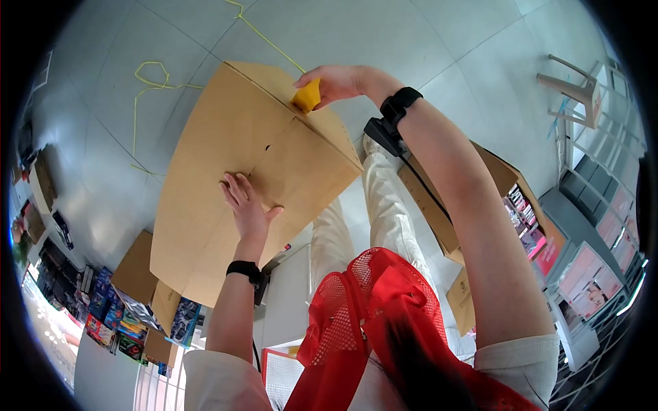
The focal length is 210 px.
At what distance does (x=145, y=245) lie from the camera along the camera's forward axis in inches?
42.40

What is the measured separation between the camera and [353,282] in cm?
41.5

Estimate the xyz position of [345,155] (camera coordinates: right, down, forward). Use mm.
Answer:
(28, -95, 396)

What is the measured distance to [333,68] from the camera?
0.834ft

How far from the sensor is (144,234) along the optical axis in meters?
1.03

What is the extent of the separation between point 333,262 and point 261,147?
1.269 ft

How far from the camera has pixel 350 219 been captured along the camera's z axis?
1412 mm

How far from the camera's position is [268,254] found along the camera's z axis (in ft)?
1.72

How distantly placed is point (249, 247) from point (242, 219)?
6.6 cm

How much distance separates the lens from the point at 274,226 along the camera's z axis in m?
0.49

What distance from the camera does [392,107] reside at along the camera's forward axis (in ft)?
0.80

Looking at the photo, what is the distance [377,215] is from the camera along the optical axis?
26.45 inches

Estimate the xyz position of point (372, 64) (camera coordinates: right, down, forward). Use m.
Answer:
(0.177, -0.605, 0.748)

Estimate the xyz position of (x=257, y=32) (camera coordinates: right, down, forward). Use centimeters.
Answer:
(-29.8, -70.0, 59.9)

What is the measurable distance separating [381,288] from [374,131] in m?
0.26
